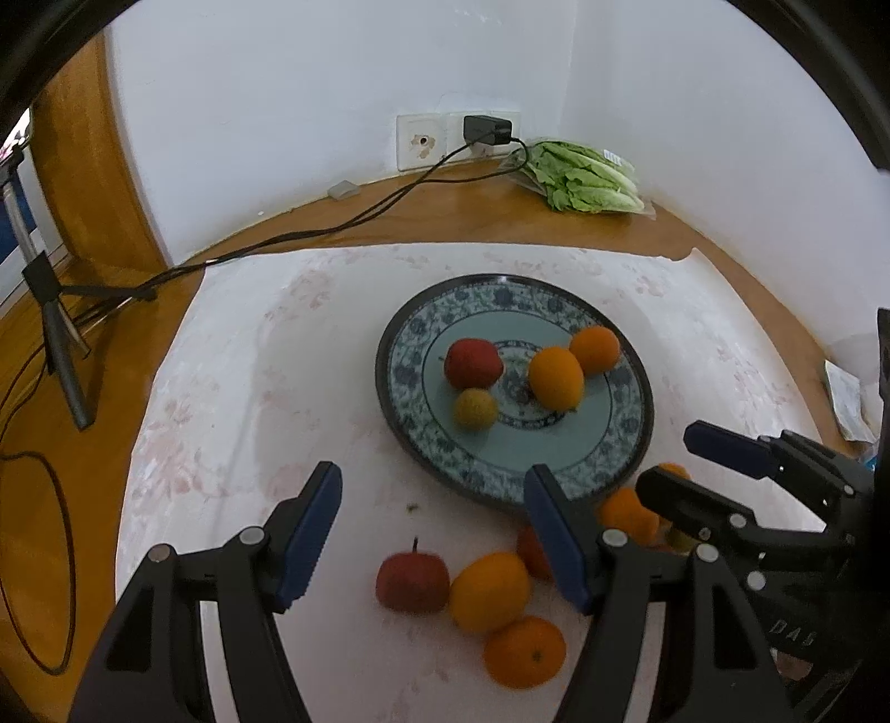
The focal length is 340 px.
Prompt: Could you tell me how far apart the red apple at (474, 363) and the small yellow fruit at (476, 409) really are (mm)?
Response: 26 millimeters

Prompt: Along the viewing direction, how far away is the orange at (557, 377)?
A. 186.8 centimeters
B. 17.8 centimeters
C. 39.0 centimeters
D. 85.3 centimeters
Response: B

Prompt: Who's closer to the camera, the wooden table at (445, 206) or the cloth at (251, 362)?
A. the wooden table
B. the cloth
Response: B

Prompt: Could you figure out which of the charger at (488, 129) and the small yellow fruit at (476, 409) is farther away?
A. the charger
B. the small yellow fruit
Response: A

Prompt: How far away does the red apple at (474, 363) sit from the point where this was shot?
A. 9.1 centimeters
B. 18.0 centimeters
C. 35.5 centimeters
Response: B

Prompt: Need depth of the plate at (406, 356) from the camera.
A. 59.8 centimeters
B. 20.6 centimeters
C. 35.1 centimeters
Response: B

